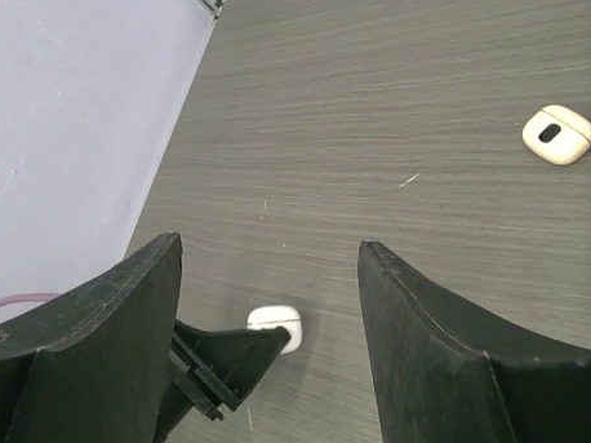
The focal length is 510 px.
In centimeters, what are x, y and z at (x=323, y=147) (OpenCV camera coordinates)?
(3.3, -8.8, 60.2)

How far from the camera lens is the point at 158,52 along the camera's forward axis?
830 mm

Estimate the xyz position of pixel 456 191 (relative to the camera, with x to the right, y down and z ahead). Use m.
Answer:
(0.152, -0.029, 0.485)

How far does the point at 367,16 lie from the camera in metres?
0.64

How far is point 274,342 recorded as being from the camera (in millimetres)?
466

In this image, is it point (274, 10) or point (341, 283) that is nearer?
point (341, 283)

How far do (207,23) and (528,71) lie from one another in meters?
0.61

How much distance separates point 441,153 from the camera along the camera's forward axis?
0.51 metres

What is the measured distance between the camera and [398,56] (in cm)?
58.7

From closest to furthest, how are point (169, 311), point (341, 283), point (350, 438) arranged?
point (169, 311)
point (350, 438)
point (341, 283)

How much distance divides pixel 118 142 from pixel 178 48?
20.6 centimetres

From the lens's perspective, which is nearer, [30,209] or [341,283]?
[341,283]

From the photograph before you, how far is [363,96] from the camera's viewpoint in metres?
0.60

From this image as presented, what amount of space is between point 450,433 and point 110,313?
0.193ft

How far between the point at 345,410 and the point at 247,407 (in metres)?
0.11

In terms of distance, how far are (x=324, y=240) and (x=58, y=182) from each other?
424 mm

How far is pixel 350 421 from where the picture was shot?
463mm

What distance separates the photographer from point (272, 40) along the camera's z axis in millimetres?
735

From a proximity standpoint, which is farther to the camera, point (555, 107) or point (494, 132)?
point (494, 132)

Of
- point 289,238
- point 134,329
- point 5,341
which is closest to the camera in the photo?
point 5,341

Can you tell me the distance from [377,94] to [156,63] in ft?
1.40

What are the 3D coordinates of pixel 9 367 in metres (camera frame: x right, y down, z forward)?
(-0.032, 0.016, 0.056)

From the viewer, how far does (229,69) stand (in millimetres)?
771
